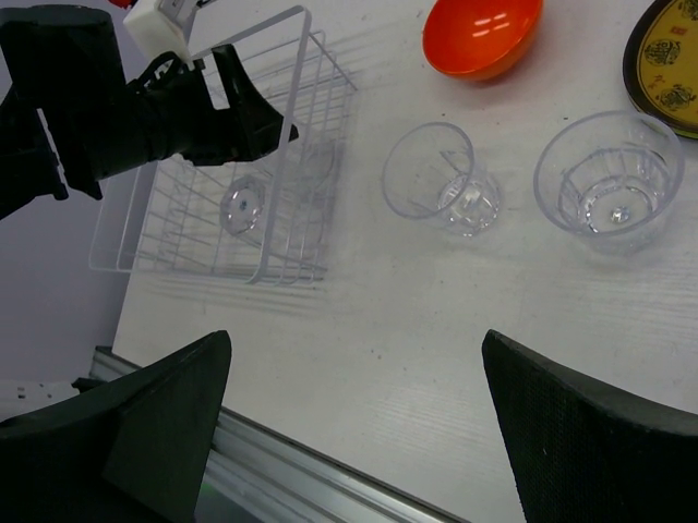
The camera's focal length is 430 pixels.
From the camera's point of view, is the plate located at (668, 56) or the surface at (401, 321) farther away? Reply in plain English.
I'd go with the surface at (401, 321).

Can you tell me whether the surface at (516, 114) or the surface at (71, 100) is closer to the camera? Reply in plain English.
That would be the surface at (71, 100).

Relative to the orange bowl located at (482, 36), how far back does the surface at (338, 251) sit? A rough figure will do. Reply in plain English.
About 8 cm further away.

If you measured straight from the orange bowl located at (482, 36) to the plate located at (668, 56) with a ruler, what would you get? A rough figure will do. Reply in plain English.
Somewhere around 16 cm.

Give me the range from the camera to the surface at (429, 445). A rough figure will do. Reply in plain English.
It's roughly 39 cm from the lens.

